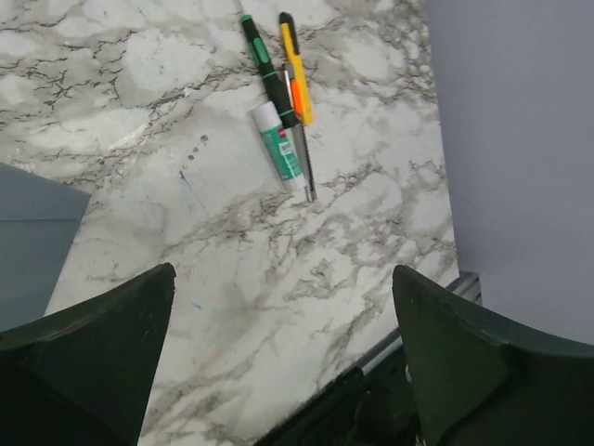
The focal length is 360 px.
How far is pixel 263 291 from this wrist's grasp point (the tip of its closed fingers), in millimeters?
191

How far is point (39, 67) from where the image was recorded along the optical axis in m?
0.221

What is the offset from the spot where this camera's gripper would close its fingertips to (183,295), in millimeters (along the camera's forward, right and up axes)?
(136, -85, -35)

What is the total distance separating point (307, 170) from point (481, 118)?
307 mm

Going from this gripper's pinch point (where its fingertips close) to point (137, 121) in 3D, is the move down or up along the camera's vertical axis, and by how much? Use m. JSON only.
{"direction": "up", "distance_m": 0.095}

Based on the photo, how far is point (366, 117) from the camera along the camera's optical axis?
42.0cm

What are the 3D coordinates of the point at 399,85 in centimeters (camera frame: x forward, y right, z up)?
(46.1, 12.6, 18.1)

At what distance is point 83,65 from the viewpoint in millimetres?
235

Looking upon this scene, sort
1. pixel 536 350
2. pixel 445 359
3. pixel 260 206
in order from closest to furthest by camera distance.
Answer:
pixel 536 350
pixel 445 359
pixel 260 206

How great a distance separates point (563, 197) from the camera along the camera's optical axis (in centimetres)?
46.7

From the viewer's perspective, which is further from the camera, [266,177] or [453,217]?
[453,217]

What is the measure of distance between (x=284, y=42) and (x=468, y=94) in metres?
0.312

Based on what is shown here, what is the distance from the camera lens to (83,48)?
0.235m

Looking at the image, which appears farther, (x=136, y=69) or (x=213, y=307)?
(x=213, y=307)

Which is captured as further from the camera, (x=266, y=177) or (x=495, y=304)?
(x=495, y=304)

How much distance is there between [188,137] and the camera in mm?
284

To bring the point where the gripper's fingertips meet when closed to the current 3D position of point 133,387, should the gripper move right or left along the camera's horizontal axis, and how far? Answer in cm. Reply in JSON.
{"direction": "left", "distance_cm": 4.5}

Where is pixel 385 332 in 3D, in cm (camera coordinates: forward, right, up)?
(45.8, 10.8, -13.2)

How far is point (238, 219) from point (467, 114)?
394mm

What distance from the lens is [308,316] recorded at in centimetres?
37.1

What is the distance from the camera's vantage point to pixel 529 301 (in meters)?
0.547

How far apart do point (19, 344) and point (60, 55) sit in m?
0.226

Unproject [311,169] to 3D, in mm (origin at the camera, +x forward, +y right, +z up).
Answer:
(365, 11, 58)

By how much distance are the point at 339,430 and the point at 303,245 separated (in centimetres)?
21.0

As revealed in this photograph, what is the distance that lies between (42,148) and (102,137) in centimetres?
3.6

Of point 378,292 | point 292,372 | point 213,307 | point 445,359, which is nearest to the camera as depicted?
point 445,359

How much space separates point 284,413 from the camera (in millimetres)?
356
